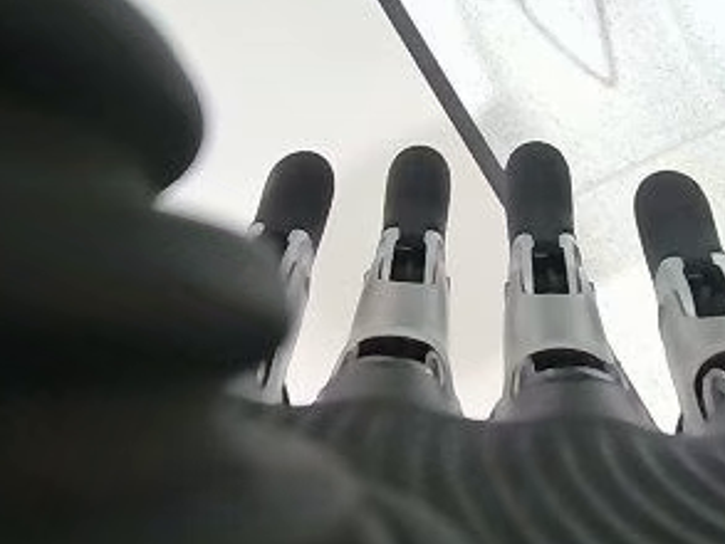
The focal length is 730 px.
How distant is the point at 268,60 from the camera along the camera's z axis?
0.36 metres

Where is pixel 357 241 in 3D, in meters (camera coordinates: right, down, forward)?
(-0.002, -0.016, 0.372)

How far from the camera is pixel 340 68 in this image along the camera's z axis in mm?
420

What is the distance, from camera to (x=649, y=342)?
0.61 m

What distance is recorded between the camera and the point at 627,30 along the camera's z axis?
52.7cm

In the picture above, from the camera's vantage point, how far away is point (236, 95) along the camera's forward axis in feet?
1.09

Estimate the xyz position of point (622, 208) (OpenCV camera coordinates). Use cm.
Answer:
(21.0, -5.1, 58.4)

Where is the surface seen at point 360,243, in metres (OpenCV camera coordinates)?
(-0.001, -0.015, 0.374)

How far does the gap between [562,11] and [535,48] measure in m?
0.04

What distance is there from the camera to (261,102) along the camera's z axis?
0.35m

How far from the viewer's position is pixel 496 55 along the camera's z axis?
0.57 meters

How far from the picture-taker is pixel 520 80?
0.57 meters

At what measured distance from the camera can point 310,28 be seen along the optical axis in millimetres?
410
